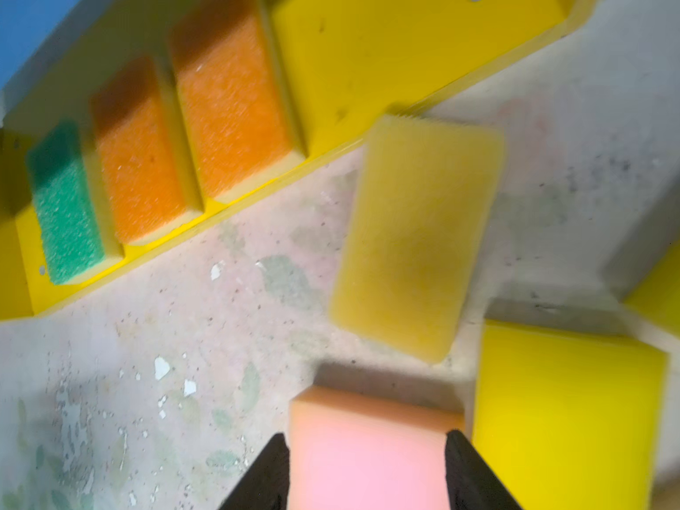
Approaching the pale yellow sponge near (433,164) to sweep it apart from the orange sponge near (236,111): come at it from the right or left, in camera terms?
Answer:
left
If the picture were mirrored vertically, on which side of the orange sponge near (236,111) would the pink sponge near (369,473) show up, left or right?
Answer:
right
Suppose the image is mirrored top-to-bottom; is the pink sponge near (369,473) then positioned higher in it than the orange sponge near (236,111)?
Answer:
yes
